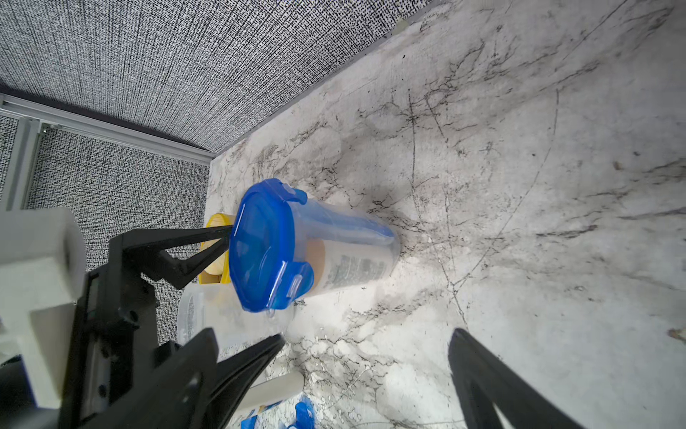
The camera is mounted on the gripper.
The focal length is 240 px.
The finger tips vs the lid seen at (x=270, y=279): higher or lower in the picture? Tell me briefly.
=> The finger tips are lower in the picture.
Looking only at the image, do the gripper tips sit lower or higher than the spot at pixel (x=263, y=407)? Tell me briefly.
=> In the image, the gripper tips appear higher than the spot at pixel (x=263, y=407).
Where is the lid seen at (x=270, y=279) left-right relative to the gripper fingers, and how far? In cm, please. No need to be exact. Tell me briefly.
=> Probably 4 cm left.
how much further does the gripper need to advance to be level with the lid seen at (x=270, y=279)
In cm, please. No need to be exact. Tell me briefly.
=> Roughly 5 cm ahead of the tips.
